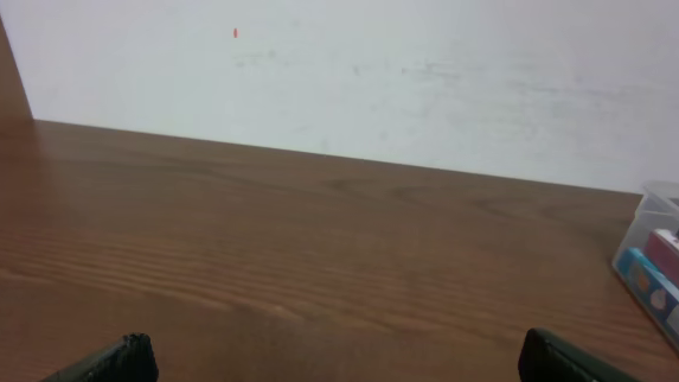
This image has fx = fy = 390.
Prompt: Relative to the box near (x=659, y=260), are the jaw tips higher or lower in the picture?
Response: Lower.

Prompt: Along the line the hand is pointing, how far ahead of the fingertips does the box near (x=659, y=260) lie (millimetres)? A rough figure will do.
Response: ~241 mm.

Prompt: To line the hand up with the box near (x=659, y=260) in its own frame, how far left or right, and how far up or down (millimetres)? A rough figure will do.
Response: Right: 320 mm / down: 129 mm.

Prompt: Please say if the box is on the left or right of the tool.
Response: Right.

